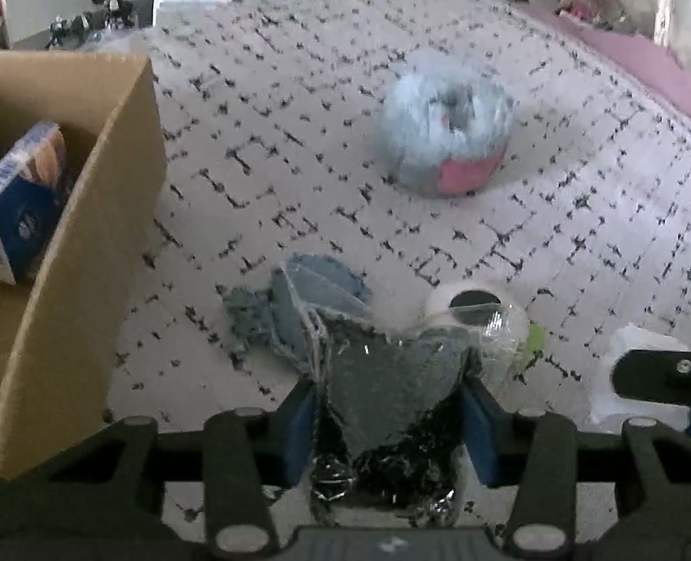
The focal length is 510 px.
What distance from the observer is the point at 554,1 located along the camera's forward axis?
634 millimetres

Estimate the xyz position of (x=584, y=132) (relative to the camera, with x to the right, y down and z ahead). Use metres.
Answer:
(0.200, -0.126, 0.383)

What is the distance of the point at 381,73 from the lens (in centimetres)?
38.4

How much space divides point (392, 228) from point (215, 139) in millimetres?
127

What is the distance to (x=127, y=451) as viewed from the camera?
8.3cm

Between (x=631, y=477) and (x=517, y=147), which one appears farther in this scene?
(x=517, y=147)

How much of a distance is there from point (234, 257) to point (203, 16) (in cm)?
25.7

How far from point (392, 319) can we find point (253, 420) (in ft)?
0.507

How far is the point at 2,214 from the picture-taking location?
18.9 centimetres

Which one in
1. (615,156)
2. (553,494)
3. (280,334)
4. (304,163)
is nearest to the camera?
(553,494)

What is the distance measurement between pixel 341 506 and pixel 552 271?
0.672ft

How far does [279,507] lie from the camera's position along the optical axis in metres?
0.185

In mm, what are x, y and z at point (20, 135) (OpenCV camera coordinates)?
(-180, -77, 228)

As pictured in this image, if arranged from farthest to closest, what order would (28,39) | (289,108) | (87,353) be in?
1. (28,39)
2. (289,108)
3. (87,353)

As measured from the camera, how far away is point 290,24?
1.314ft

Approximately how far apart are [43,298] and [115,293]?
6.9 centimetres

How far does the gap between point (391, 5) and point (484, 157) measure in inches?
10.58

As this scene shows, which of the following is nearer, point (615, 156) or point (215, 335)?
point (215, 335)

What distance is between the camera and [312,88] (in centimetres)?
35.3

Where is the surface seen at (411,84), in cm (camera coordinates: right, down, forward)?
(3.7, -11.4, 27.8)

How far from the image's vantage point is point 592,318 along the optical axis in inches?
10.18

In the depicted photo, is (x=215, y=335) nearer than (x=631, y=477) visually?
No

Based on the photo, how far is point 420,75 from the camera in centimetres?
27.9
